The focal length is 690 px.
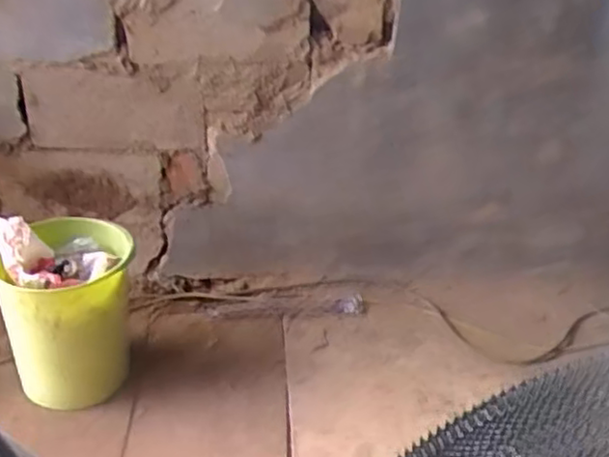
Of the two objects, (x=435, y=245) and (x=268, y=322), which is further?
(x=435, y=245)

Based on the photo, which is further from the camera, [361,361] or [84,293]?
[361,361]

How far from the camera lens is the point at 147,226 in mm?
1398

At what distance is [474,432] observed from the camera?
1.523ft

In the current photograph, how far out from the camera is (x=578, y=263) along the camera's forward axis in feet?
5.490

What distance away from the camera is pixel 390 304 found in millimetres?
1503

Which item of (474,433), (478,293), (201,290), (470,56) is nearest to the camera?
(474,433)

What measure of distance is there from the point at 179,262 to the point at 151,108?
37.6cm

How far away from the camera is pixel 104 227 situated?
3.899 ft

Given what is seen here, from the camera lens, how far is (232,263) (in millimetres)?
1498

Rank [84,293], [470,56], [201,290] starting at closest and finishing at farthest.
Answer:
[84,293], [470,56], [201,290]

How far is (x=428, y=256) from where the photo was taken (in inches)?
63.27

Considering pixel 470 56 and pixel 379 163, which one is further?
pixel 379 163

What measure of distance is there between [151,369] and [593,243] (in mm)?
1060

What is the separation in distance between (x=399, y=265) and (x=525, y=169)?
35.9 cm

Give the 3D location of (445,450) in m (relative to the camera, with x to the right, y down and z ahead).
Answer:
(0.096, 0.152, 0.470)

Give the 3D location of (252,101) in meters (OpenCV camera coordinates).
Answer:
(-0.097, -0.235, 1.278)

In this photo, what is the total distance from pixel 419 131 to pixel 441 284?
38.3 centimetres

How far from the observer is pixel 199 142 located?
1.318 m

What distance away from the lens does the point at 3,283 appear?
1.067 metres

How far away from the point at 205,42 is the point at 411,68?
1.312 feet

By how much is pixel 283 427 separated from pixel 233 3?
28.91 inches

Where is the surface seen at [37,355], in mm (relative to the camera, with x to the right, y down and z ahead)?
(-439, 208, 1131)
